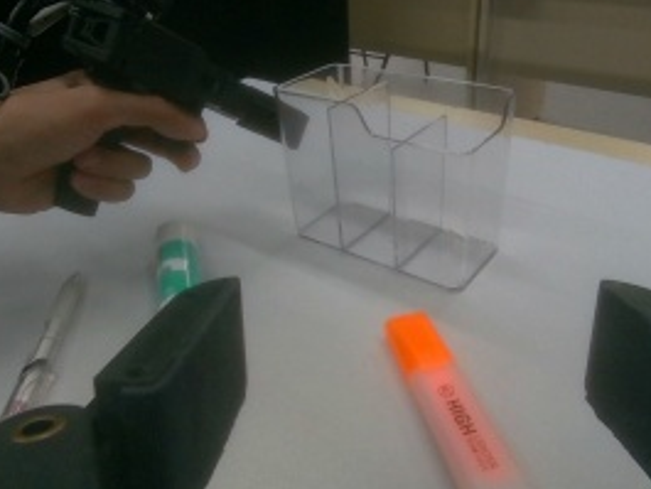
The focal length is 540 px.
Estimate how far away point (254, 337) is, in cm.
28.9
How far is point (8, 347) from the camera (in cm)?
29.1
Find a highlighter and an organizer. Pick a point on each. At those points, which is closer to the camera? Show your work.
Highlighter: at (460, 423), depth ≈ 21.8 cm
Organizer: at (401, 165), depth ≈ 28.4 cm
Depths: 21.8 < 28.4
Closer to the camera: highlighter
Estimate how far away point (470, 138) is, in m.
0.316
